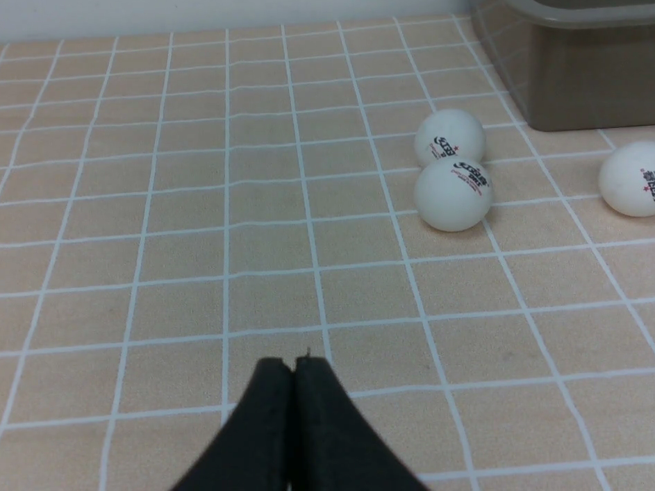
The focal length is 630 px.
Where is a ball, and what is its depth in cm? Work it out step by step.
Pixel: (642, 176)
Endpoints: (642, 141), (642, 216)
Size in the image = 216 - 141 = 75 px
Physical size ≈ 3.9 cm
Distance = focal length × physical size / size in the image = 630 × 3.9 / 75 = 32.8 cm
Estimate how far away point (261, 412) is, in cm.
9.2
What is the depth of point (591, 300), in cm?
30.1
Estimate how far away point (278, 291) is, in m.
0.318
